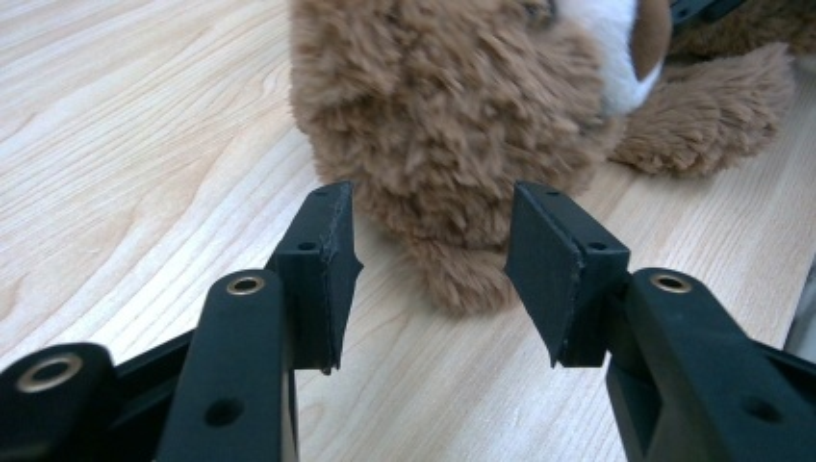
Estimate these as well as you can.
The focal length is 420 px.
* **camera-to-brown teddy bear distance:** 14 centimetres
